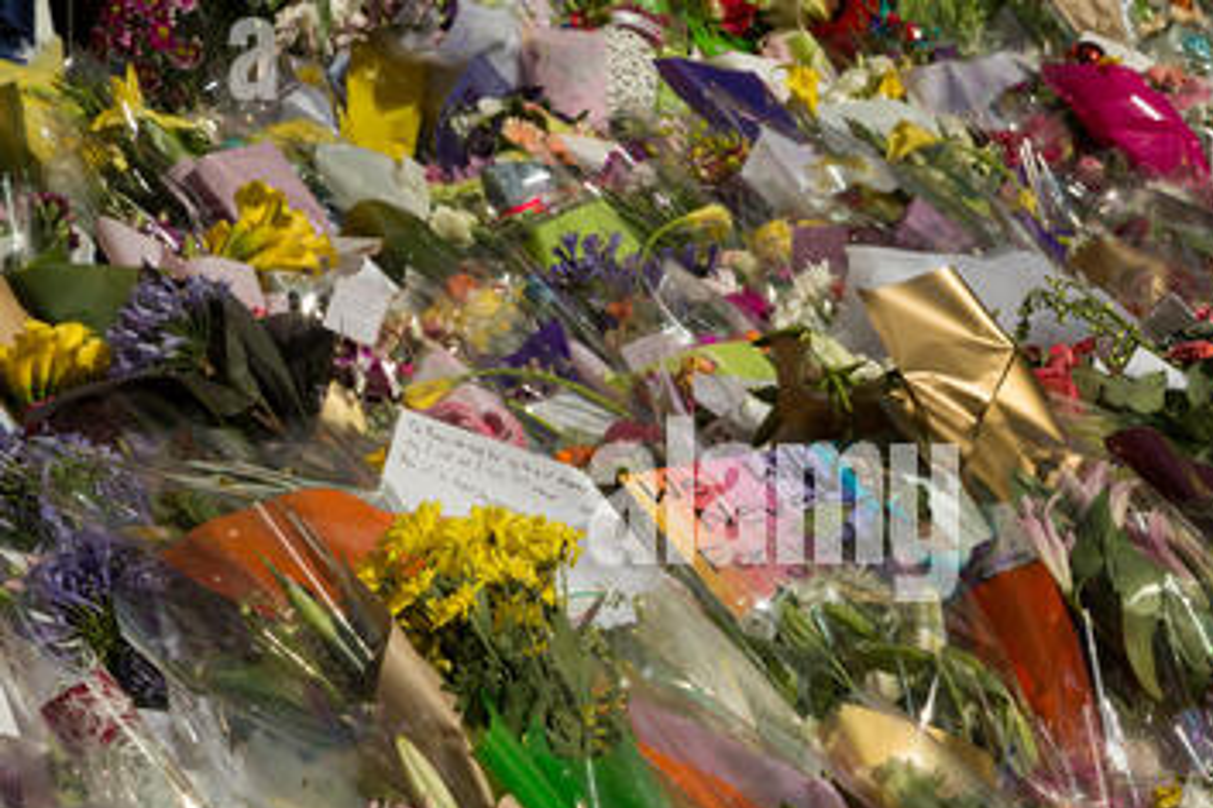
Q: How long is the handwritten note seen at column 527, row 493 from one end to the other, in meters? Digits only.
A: 0.3
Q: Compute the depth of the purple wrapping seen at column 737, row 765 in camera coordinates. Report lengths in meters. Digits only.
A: 1.9
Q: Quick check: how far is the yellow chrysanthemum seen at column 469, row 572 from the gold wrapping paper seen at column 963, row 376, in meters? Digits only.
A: 0.6
